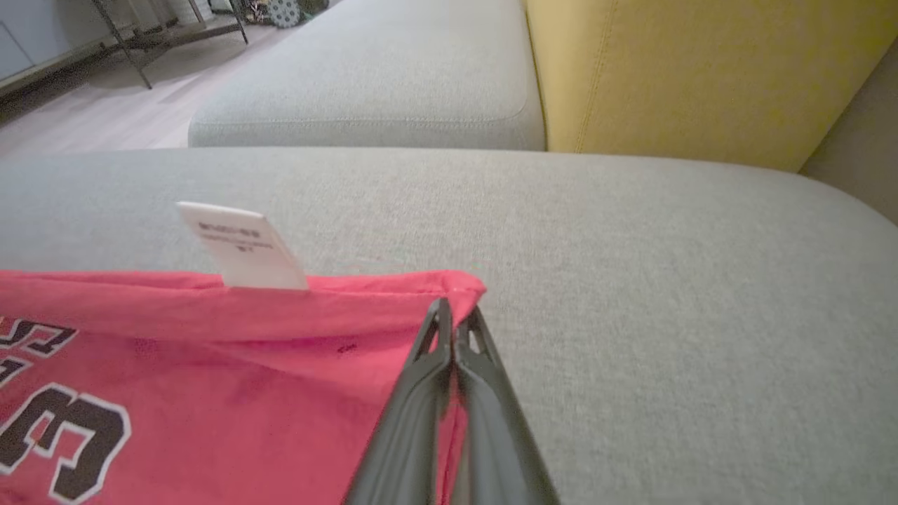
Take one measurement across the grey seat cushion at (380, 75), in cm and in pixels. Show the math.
Real size ~ 49.9 cm
Opposite edges: (238, 75), (534, 75)
Size in pixels = 534 - 238 = 296 px
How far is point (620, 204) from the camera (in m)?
0.26
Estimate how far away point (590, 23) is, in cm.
35.8
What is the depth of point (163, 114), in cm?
140.1
